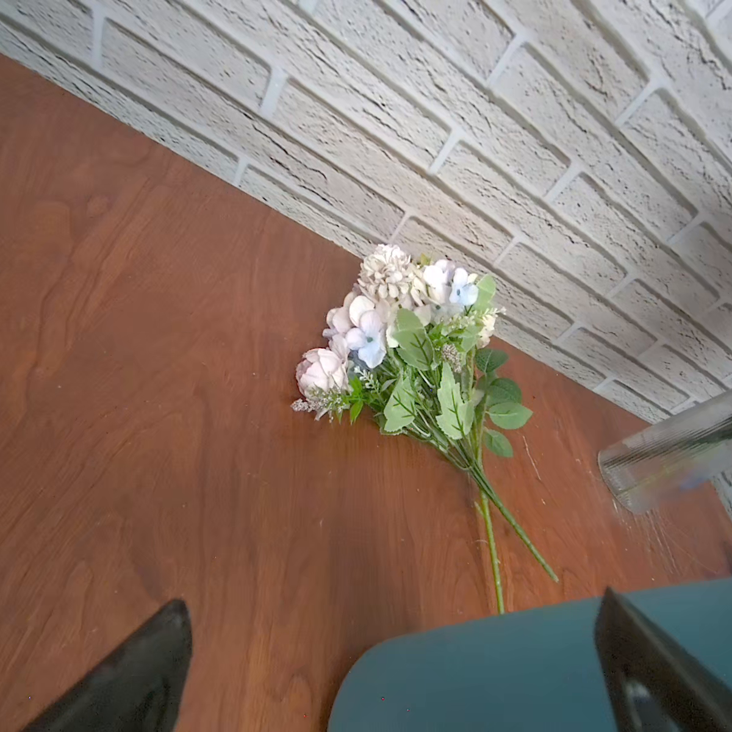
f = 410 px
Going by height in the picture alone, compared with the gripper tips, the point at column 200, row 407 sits higher.
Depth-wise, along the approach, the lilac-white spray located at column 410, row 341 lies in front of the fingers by 10 inches.
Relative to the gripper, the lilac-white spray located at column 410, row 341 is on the right.
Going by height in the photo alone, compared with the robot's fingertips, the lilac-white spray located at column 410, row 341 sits higher.
